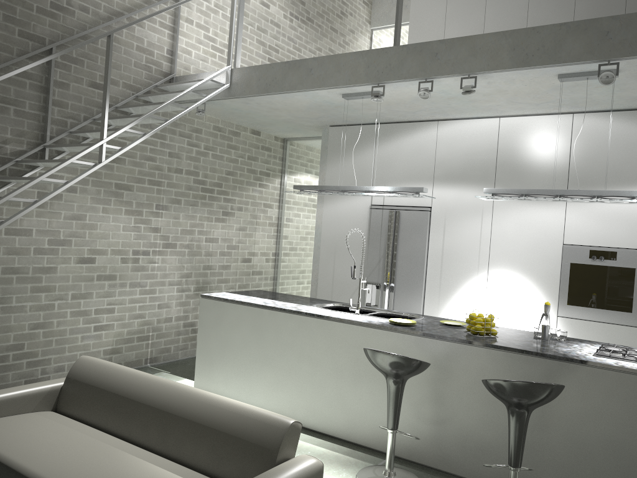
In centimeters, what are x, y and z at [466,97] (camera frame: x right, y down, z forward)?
(136, -130, 508)

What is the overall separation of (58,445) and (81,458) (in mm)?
232

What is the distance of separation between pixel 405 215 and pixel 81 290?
351cm

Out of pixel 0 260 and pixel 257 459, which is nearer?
pixel 257 459

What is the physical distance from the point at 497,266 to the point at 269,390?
2.63m

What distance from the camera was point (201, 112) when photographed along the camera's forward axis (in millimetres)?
5988

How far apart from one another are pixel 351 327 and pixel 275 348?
811 millimetres

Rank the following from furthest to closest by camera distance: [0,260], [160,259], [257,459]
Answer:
[160,259]
[0,260]
[257,459]

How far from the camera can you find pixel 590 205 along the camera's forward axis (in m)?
5.21

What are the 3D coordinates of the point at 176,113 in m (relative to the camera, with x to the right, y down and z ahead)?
(-1.64, -1.45, 6.37)

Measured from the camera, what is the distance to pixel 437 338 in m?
4.02

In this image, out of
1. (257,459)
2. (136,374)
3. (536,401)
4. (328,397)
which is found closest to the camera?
(257,459)

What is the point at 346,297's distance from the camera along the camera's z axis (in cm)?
665

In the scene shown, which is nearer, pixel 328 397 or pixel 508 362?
pixel 508 362

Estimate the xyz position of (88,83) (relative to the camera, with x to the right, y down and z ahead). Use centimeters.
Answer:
(-226, -153, 542)

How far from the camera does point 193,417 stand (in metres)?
2.99

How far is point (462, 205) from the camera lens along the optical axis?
589 centimetres

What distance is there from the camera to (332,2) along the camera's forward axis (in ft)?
29.1

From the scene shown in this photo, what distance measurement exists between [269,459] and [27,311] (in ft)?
11.3

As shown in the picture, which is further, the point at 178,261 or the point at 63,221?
the point at 178,261

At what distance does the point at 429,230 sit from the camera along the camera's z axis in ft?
20.0

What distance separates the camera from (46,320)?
523 cm

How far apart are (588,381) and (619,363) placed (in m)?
0.23
